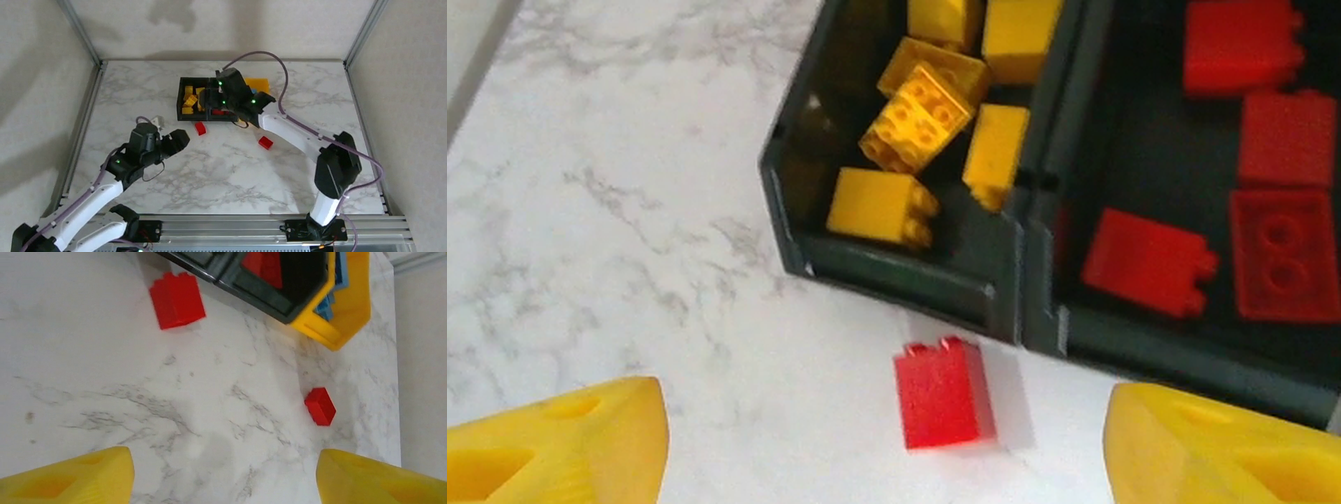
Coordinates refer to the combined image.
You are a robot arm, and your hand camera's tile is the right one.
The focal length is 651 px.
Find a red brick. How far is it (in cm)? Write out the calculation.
Pixel: (941, 390)
Edge pixels: (934, 344), (952, 447)
Size in the image = √((952 - 934)² + (447 - 344)²) = 105 px
Real size ≈ 4.0 cm
Depth = focal length × real size / size in the image = 651 × 4.0 / 105 = 24.8 cm
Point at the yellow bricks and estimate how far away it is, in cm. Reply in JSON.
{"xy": [932, 101], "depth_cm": 29.9}
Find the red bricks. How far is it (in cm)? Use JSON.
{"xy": [1245, 177], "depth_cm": 26.1}
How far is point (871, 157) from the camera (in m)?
0.329
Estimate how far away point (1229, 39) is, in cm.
26.8
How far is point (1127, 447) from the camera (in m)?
0.086
